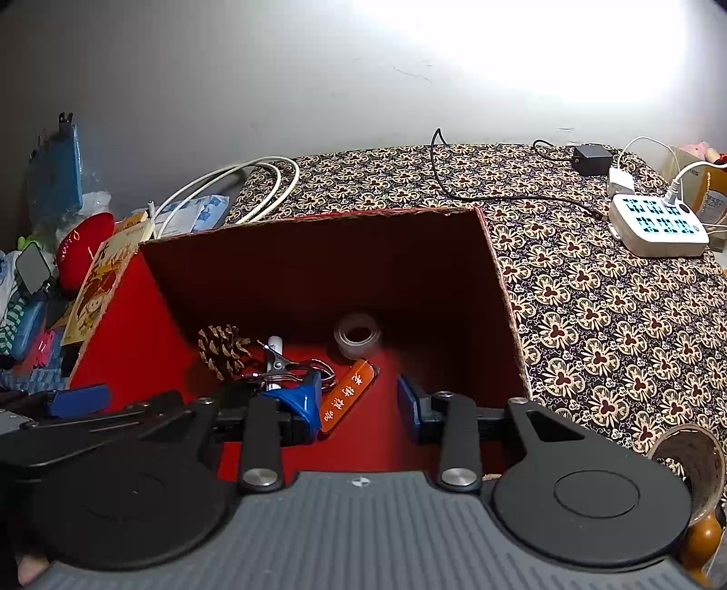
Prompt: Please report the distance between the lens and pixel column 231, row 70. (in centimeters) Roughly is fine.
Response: 43cm

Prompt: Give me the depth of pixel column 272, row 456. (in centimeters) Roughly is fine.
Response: 6cm

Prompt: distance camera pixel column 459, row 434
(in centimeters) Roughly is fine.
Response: 7cm

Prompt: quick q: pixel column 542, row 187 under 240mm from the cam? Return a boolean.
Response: false

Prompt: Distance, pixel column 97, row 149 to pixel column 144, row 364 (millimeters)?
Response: 576mm

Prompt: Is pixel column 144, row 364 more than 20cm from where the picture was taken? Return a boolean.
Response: true

